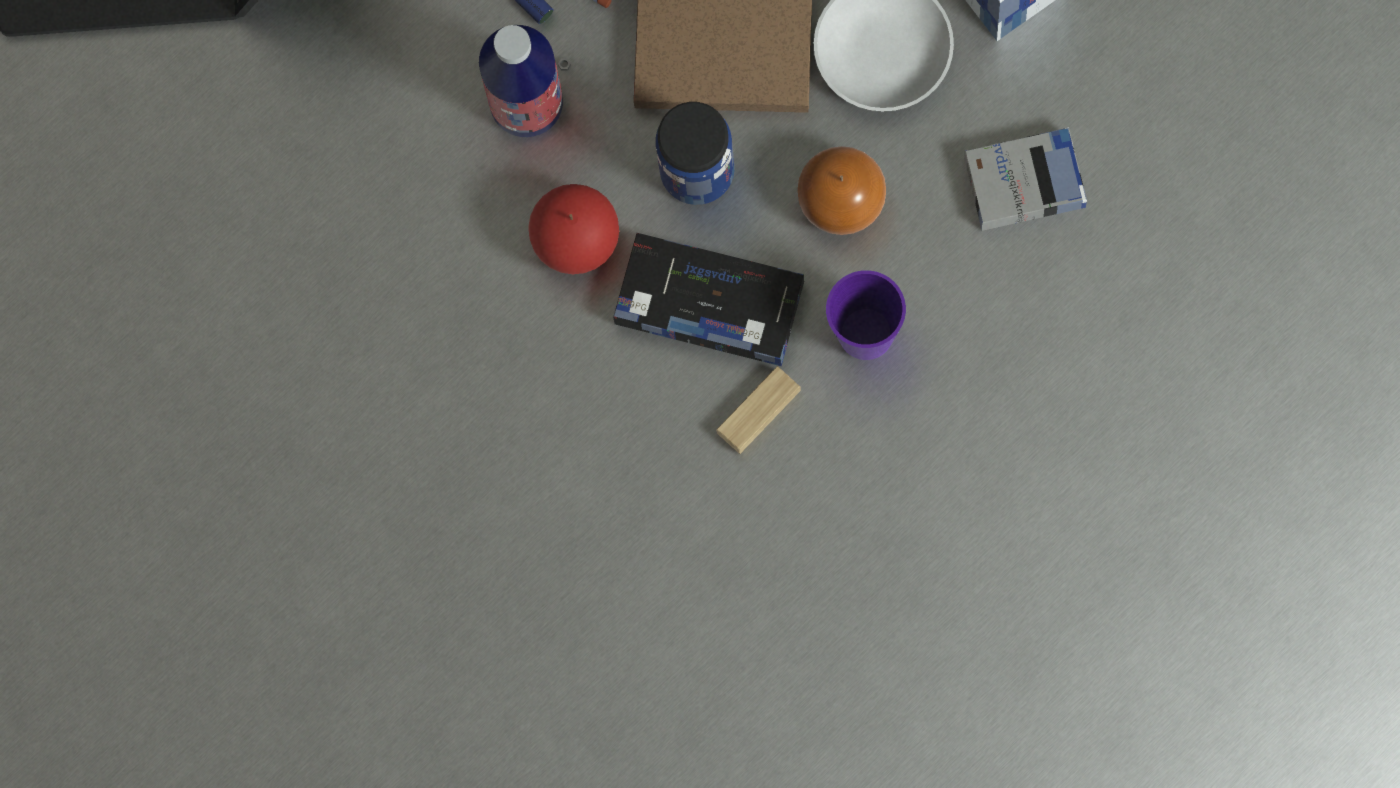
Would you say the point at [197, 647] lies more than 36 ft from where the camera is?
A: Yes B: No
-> B
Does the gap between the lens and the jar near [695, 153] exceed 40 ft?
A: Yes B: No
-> B
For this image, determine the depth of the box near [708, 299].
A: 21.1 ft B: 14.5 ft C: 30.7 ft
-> B
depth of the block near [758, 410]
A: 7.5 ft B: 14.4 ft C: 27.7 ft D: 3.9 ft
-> B
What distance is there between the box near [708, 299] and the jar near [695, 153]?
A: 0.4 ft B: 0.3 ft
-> A
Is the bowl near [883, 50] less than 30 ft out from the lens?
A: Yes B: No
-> A
